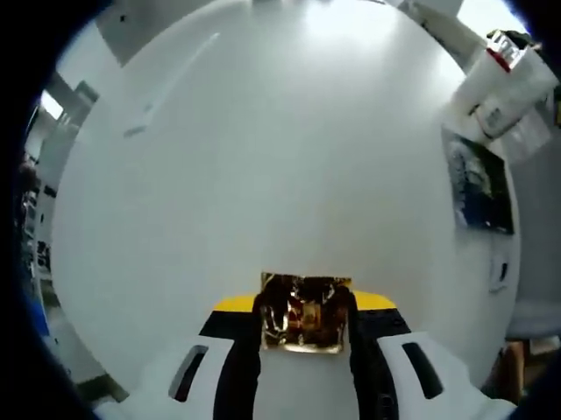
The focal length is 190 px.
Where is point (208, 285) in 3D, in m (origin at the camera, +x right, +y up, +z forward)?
(-0.071, -0.055, 0.127)

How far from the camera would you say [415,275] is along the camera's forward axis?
124 millimetres

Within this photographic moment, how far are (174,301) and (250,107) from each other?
19.7cm

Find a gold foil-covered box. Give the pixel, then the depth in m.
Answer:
(304, 313), 0.112 m

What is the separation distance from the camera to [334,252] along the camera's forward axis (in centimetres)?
13.1

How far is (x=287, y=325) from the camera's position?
0.114 metres

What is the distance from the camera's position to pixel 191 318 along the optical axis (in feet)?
0.394

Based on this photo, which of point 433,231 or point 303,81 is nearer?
point 433,231

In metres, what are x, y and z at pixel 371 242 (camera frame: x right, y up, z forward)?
(0.054, -0.020, 0.131)

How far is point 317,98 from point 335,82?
38 mm

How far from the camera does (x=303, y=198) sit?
0.139 metres

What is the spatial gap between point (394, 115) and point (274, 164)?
5.41 inches

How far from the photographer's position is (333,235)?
0.437 ft

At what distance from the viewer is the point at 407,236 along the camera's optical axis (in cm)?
13.1

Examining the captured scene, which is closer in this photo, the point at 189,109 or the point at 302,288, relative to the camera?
the point at 302,288

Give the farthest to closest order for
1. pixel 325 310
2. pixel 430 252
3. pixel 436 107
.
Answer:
pixel 436 107
pixel 430 252
pixel 325 310

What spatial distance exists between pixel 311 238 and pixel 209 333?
9.3 centimetres

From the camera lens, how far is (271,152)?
5.84 inches
